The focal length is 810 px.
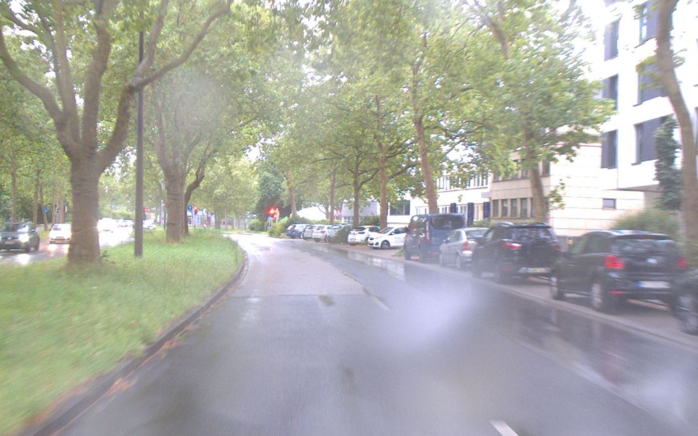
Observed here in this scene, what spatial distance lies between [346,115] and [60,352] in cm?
4887

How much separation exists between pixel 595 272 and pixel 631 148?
104 feet

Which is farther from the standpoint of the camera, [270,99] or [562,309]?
[270,99]

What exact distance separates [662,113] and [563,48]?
61.2 feet

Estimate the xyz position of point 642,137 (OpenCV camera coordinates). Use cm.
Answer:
(1583, -415, 4375)

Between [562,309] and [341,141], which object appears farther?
[341,141]

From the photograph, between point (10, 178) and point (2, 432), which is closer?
point (2, 432)

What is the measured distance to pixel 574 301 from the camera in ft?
54.2

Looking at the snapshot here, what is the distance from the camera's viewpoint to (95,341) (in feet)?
29.3

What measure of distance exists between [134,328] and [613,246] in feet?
28.3

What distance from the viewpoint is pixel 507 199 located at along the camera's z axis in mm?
63329

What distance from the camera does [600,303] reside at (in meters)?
15.0

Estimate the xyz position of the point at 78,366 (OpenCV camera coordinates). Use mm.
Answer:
(-2670, 1402, 8009)

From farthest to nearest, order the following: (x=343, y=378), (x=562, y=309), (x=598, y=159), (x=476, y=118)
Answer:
(x=598, y=159) > (x=476, y=118) > (x=562, y=309) > (x=343, y=378)

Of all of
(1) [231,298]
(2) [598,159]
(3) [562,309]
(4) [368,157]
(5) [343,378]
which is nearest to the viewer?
(5) [343,378]

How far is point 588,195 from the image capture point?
2266 inches

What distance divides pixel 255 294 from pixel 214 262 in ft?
24.1

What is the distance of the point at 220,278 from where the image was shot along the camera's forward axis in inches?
810

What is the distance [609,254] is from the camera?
577 inches

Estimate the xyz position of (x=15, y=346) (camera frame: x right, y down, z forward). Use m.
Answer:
(-3.45, 1.26, 8.39)

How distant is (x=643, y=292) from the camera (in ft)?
47.5

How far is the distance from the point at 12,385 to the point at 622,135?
143 feet

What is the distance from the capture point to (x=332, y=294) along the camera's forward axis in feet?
62.0
